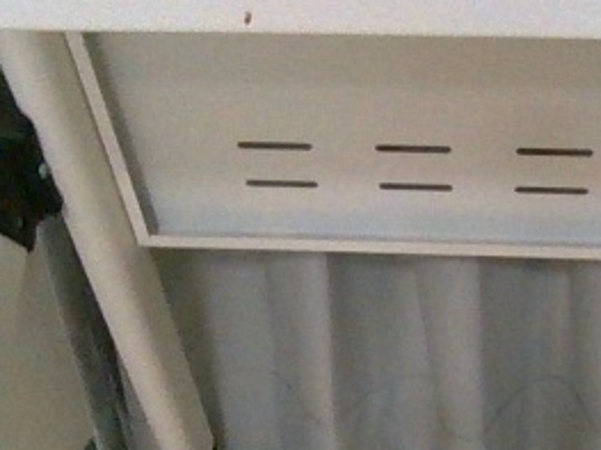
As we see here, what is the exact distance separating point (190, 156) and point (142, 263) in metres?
0.088

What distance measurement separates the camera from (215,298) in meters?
0.767

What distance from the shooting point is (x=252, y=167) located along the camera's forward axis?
661 millimetres

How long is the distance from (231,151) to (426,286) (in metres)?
0.182

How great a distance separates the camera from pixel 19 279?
1.907ft

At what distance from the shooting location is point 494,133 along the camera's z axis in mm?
609

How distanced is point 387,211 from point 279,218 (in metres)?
0.079

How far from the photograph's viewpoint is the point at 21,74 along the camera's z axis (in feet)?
1.845

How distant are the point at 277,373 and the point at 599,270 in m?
0.292

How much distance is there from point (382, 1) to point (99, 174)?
0.995 ft

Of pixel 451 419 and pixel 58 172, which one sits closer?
pixel 58 172

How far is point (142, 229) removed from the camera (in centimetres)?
68.5

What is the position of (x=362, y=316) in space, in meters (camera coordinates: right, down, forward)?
(0.052, 0.076, 0.756)

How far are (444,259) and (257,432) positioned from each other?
0.270 metres

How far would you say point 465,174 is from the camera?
0.637m

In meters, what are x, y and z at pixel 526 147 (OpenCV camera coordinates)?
(0.154, -0.053, 0.612)

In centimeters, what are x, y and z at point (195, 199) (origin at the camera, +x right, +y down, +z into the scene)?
(-7.4, -1.7, 68.9)

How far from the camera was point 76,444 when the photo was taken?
31.36 inches

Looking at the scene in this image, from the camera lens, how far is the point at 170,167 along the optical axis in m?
0.678
